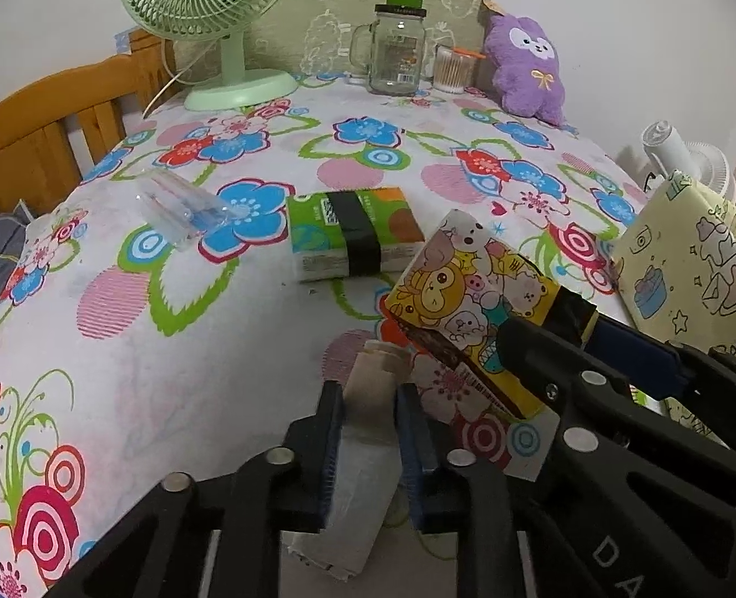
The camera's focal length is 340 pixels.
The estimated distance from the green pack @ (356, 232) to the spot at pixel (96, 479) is 18.0 centimeters.
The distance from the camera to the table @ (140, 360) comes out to 14.3 centimeters.
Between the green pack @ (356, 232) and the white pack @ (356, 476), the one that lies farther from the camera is the green pack.
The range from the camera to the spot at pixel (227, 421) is 13.0 centimeters.
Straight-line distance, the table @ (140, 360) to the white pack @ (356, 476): 12.0 centimeters.
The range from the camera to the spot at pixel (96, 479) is 10.0 centimeters.
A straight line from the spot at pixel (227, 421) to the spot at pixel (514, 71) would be 57.1 centimeters long.
